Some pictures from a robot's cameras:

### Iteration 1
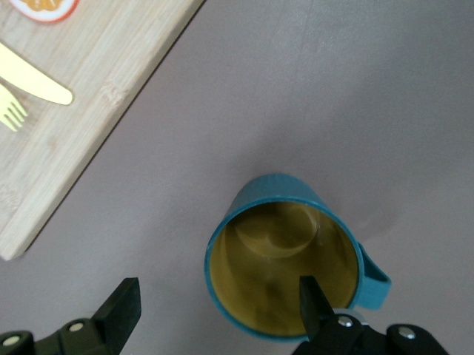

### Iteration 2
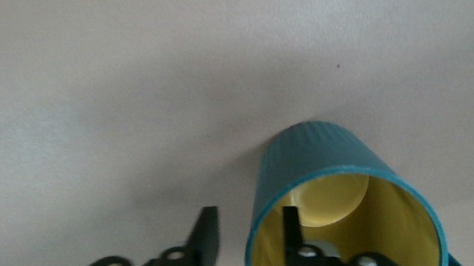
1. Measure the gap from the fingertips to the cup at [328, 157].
roughly 5.1 centimeters
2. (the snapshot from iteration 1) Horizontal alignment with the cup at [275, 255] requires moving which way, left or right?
right
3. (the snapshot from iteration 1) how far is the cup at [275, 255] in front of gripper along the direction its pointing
roughly 7.5 centimeters
